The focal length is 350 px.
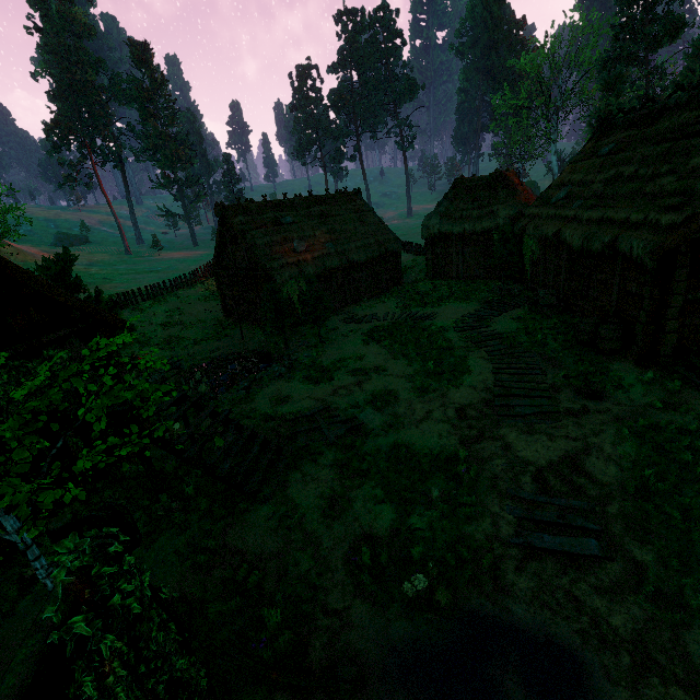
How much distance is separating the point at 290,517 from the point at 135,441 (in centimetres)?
330

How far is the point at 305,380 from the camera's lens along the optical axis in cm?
1380

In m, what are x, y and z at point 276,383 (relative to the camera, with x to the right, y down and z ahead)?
(-3.02, 1.36, 14.30)

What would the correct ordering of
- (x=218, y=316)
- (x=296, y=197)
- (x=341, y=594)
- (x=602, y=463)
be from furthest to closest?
(x=218, y=316), (x=296, y=197), (x=602, y=463), (x=341, y=594)

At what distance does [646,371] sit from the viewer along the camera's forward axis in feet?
33.7

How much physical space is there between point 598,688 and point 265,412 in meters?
9.42

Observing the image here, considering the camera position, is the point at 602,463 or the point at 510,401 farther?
the point at 510,401

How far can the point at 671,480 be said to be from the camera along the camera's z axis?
20.7 feet

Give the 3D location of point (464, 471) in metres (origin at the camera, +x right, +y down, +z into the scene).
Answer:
(2.27, 2.42, 6.94)

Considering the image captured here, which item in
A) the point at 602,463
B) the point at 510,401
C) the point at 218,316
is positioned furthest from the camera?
the point at 218,316

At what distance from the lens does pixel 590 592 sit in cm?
496

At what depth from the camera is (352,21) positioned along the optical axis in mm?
62312

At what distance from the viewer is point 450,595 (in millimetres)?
4773

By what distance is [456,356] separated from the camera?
1288 centimetres

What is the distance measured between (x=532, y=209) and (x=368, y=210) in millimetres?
13363

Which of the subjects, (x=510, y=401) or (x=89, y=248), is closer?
(x=510, y=401)

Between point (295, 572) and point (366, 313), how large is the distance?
1720cm

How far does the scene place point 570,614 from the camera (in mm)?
4746

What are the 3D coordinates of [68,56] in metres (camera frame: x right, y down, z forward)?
(-41.09, -42.84, 51.06)

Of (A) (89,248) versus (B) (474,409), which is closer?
(B) (474,409)

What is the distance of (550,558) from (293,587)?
13.5 feet

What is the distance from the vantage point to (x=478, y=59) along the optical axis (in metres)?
68.0

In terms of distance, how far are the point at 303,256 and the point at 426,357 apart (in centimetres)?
1271
